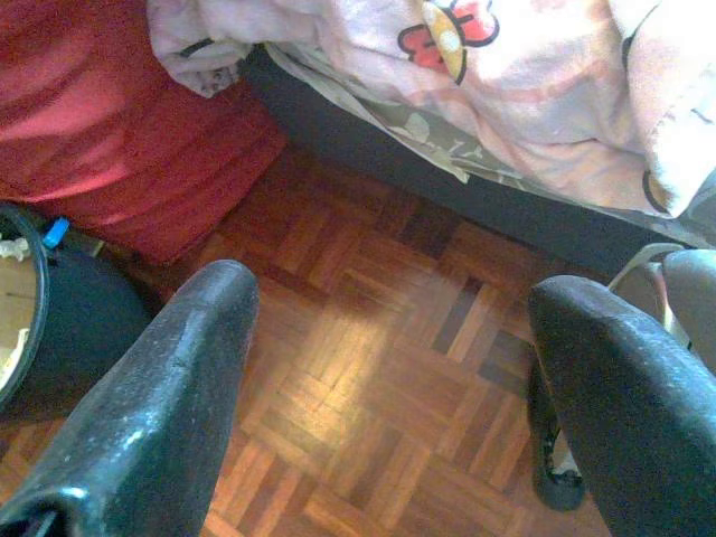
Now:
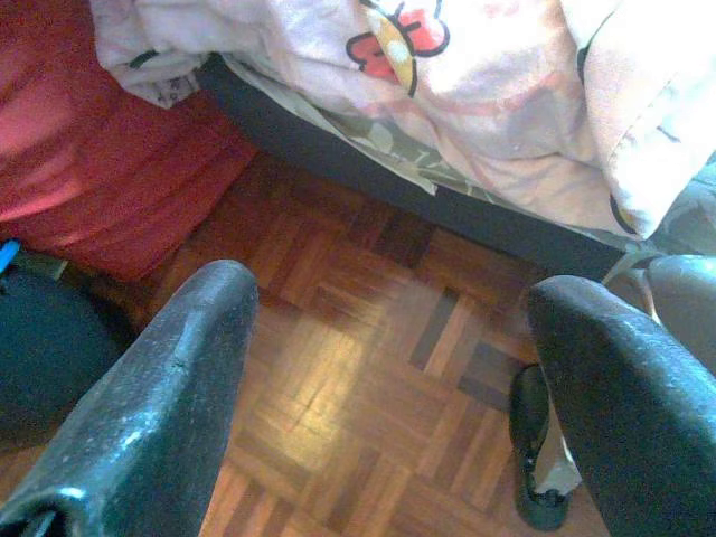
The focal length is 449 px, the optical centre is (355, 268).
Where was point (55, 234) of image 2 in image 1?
[99, 214]
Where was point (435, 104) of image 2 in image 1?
[482, 91]
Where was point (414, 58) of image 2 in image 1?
[465, 48]
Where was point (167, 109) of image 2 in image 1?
[208, 98]
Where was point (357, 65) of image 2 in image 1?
[407, 55]
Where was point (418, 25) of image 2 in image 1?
[471, 17]
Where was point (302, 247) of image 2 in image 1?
[329, 236]
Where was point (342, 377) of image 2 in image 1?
[367, 361]
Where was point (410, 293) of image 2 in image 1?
[433, 281]
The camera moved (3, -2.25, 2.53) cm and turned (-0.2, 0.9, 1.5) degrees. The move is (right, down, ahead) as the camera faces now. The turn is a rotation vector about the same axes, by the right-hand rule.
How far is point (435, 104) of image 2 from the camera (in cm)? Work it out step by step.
Match in image 1: (482, 91)
Lens distortion: small
Without the rotation = (482, 91) rotated by (0.2, -0.9, -1.5) degrees = (470, 87)
Disparity in x = 470 − 435 = 35 px
Pixels from centre = 470 − 355 = 115 px
Depth = (focal length × move right − pixels from centre × move ahead) ÷ disparity = (449 × 3 − 115 × 2.53) ÷ 35 = (1347 − 290.95) ÷ 35 = 1056.05 ÷ 35 = 30.2 cm
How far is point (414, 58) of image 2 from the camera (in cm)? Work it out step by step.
Match in image 1: (465, 48)
Lens distortion: small
Without the rotation = (465, 48) rotated by (0.2, -0.9, -1.5) degrees = (452, 44)
Disparity in x = 452 − 414 = 38 px
Pixels from centre = 452 − 355 = 97 px
Depth = (focal length × move right − pixels from centre × move ahead) ÷ disparity = (449 × 3 − 97 × 2.53) ÷ 38 = (1347 − 245.41) ÷ 38 = 1101.59 ÷ 38 = 29.0 cm
